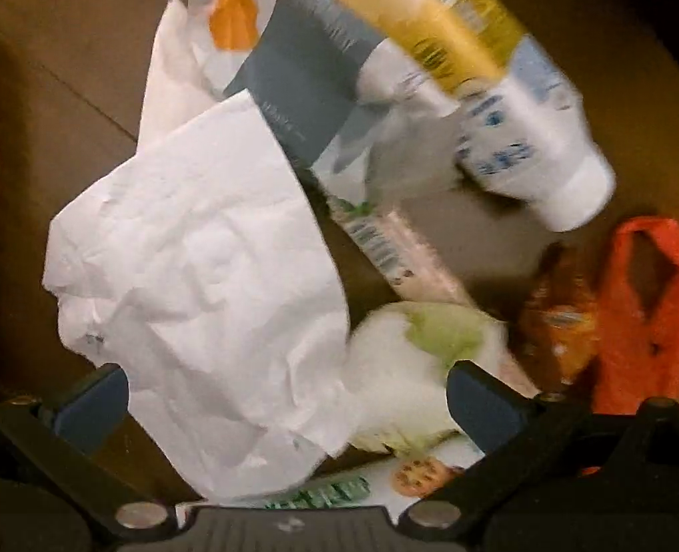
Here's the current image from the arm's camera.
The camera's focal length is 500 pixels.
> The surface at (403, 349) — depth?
About 18.9 centimeters.
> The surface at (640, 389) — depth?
About 22.7 centimeters.
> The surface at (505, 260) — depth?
About 21.6 centimeters.
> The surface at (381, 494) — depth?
About 21.2 centimeters.
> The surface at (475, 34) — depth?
About 14.5 centimeters.
